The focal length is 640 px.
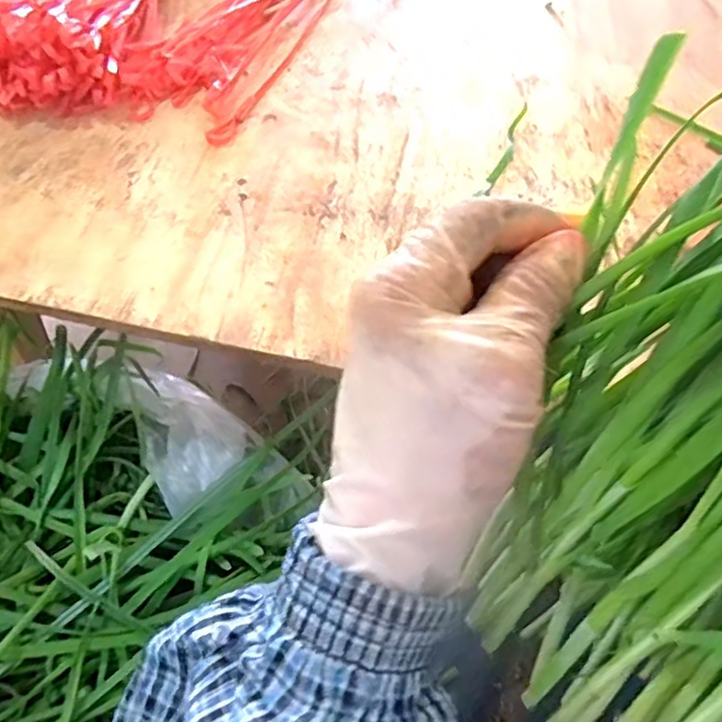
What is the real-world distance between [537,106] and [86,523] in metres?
0.40

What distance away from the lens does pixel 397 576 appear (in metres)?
0.17

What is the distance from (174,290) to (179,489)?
0.13 metres

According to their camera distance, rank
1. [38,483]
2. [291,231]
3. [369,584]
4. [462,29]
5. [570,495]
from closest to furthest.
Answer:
1. [369,584]
2. [570,495]
3. [291,231]
4. [38,483]
5. [462,29]

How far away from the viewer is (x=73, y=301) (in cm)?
33.2

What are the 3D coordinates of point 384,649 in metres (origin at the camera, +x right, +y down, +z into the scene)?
(0.006, 0.074, 0.170)

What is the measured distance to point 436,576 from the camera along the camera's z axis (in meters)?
0.18

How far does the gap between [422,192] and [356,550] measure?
27.2 centimetres

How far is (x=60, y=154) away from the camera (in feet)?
1.26

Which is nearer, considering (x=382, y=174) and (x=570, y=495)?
(x=570, y=495)

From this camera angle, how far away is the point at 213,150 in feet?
1.29

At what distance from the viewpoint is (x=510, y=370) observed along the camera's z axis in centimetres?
16.8

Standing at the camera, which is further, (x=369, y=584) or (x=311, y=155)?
(x=311, y=155)

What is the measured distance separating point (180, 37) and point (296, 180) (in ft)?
0.50

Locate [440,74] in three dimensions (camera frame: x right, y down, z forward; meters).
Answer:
(0.057, -0.207, 0.451)

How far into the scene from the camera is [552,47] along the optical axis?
18.85 inches

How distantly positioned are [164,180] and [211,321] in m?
0.11

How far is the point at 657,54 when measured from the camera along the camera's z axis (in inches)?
7.48

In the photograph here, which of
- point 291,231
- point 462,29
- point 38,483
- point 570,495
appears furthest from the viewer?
point 462,29

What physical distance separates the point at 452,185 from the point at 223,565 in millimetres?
271

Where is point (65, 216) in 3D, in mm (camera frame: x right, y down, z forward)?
(-170, -83, 359)

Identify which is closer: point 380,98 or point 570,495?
point 570,495

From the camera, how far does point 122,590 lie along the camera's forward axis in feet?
1.20
